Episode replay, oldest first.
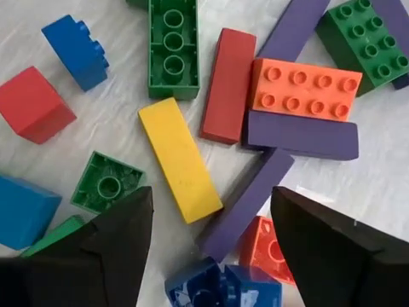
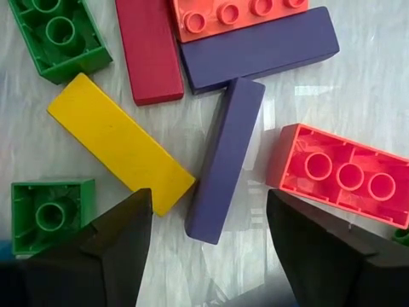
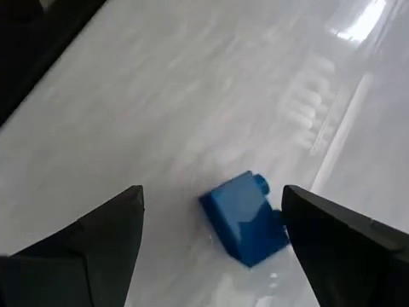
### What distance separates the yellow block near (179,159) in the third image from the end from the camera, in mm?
169

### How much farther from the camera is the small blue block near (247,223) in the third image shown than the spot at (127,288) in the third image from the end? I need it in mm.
29

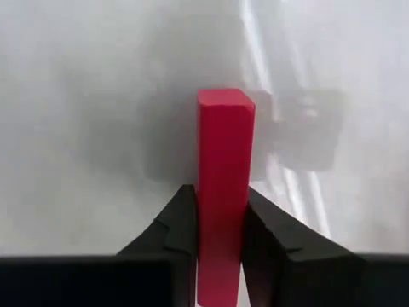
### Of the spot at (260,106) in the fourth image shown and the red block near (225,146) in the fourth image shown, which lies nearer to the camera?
red block near (225,146) in the fourth image shown

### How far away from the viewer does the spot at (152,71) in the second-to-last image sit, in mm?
145

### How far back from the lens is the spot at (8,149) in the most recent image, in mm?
106

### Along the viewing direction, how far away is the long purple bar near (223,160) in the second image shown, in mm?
129

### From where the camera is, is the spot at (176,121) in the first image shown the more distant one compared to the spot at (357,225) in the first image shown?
yep

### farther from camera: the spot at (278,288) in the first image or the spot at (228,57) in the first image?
spot at (228,57) in the first image

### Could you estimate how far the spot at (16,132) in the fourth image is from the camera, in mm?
104

